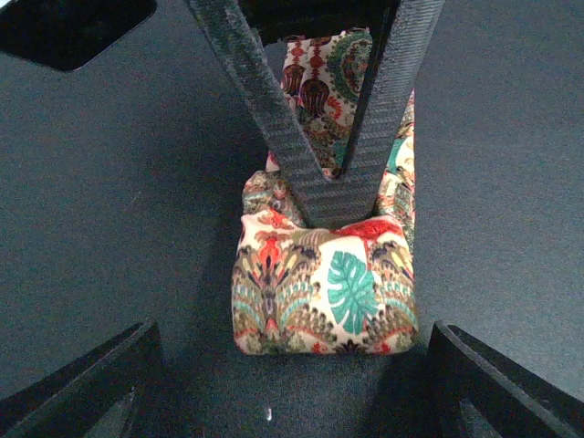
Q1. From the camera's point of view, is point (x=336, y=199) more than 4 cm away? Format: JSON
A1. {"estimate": true}

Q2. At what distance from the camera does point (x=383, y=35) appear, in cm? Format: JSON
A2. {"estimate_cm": 8.0}

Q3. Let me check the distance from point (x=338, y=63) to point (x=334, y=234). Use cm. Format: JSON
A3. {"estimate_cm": 6.3}

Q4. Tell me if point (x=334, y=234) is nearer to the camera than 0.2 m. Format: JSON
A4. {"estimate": true}

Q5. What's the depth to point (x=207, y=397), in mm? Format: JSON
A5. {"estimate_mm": 96}

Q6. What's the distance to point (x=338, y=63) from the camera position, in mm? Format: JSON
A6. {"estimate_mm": 119}

